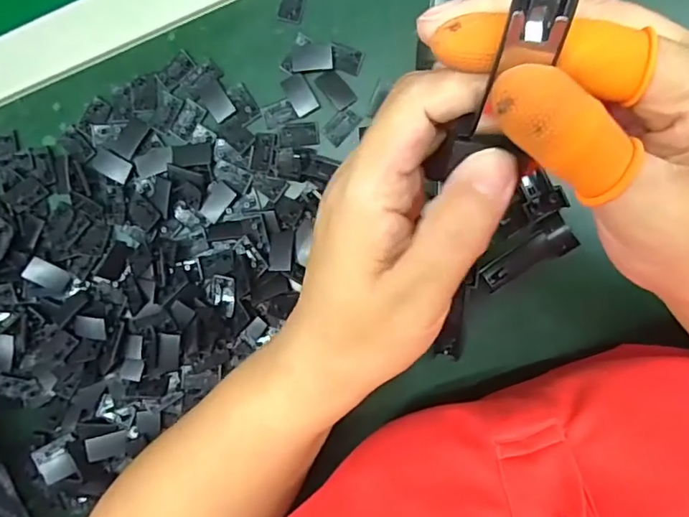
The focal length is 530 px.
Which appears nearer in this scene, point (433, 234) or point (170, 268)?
point (433, 234)

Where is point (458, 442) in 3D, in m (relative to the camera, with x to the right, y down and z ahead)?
(0.050, 0.080, 0.231)

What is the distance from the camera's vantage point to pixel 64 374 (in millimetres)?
372

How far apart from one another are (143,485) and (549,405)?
20.2cm

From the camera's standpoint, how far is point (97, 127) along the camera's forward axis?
1.188 feet

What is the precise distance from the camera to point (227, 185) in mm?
348

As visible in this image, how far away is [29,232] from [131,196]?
0.245ft

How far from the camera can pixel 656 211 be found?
14.8 centimetres

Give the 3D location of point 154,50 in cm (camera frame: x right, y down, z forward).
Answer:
(-12.4, -13.7, 35.4)

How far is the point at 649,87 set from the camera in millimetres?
141

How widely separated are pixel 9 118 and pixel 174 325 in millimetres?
184

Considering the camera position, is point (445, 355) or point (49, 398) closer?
point (445, 355)

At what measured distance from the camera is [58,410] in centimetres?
37.5

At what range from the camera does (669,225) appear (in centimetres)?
14.9

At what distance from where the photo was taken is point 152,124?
1.174 ft

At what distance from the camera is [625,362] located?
23.9cm

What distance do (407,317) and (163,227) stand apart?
23.0 centimetres

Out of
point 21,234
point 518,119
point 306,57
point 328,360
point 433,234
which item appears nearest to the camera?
point 518,119

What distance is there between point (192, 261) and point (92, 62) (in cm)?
15.0

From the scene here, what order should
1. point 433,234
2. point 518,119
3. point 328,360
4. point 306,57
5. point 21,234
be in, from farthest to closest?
point 21,234, point 306,57, point 328,360, point 433,234, point 518,119

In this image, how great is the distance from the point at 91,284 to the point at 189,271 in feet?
0.233

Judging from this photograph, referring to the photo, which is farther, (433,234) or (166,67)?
(166,67)

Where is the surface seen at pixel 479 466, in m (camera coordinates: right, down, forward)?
(0.056, 0.085, 0.220)
